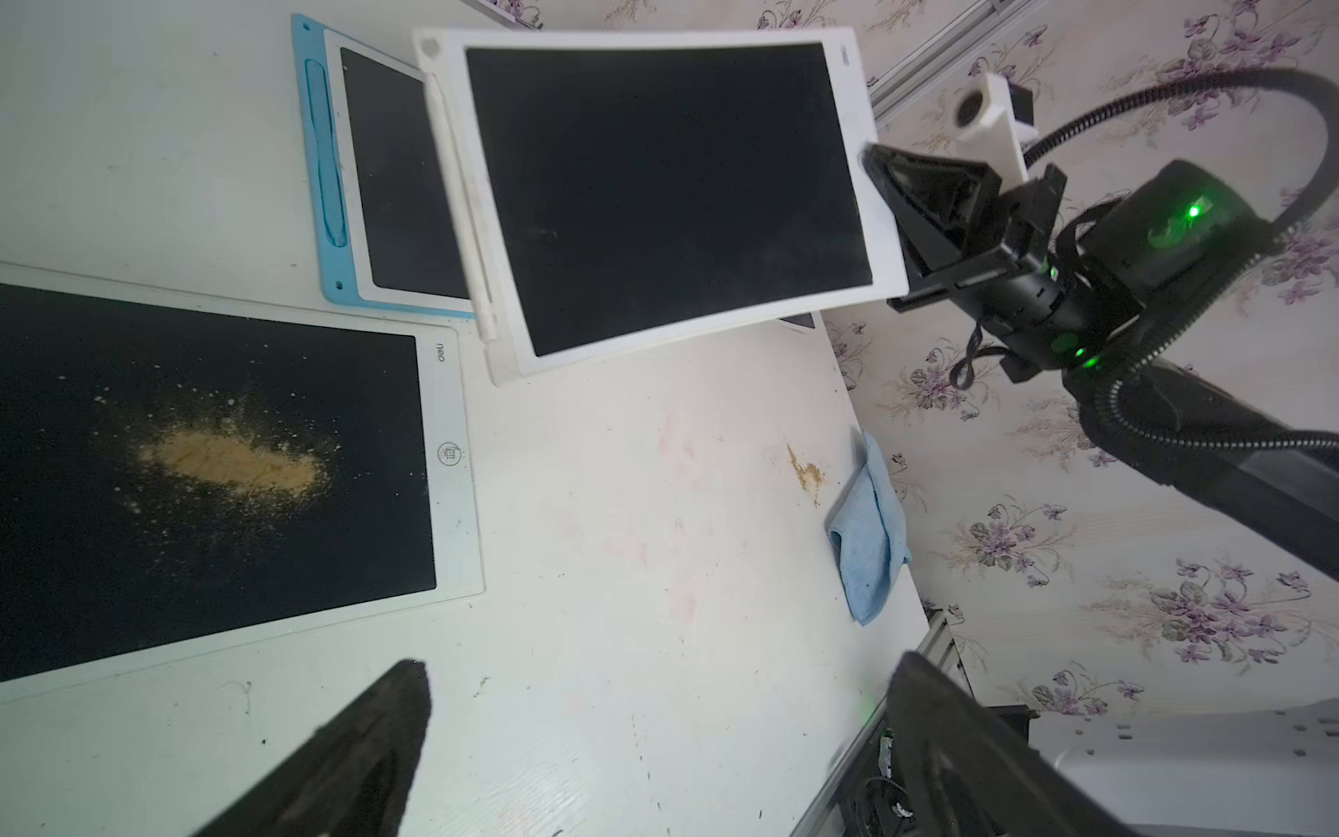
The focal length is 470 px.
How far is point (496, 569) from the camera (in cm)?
27.8
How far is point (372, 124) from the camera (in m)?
0.310
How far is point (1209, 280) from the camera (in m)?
0.258
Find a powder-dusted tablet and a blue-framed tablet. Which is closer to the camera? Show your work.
Powder-dusted tablet: at (218, 572), depth ≈ 19.7 cm
Blue-framed tablet: at (319, 167), depth ≈ 27.7 cm
Comparison: 19.7 < 27.7
Closer to the camera: powder-dusted tablet
